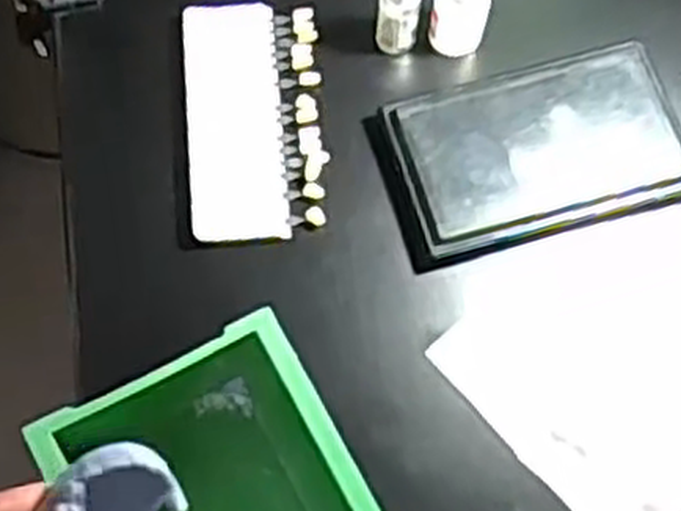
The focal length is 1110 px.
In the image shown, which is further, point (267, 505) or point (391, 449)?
point (391, 449)

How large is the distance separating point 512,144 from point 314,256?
0.123 metres

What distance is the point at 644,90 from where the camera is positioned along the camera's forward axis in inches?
24.46

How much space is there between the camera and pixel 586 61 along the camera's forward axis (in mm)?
634

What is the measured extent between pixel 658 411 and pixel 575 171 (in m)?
0.132

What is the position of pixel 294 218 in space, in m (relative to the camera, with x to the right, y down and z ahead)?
(-0.026, -0.021, 0.613)

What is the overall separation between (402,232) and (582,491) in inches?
6.35

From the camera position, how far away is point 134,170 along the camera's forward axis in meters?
0.631

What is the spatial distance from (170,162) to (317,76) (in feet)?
0.324

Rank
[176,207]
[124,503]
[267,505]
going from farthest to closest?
[176,207] > [267,505] > [124,503]

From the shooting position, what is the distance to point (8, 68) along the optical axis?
2.848ft

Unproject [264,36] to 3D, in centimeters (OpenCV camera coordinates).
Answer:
(-4.5, -13.0, 65.3)

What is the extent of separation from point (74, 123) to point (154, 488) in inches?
13.70

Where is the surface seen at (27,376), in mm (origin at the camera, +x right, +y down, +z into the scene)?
(-239, 93, 829)

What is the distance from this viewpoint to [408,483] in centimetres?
57.3

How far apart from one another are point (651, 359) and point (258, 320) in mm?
273

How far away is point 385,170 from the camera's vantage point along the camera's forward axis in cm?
61.8

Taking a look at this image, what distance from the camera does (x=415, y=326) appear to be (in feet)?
1.942

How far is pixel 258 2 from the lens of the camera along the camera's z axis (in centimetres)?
65.9

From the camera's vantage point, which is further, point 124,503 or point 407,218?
point 407,218

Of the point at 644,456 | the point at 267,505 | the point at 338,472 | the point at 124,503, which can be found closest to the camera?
the point at 124,503

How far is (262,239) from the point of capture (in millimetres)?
607
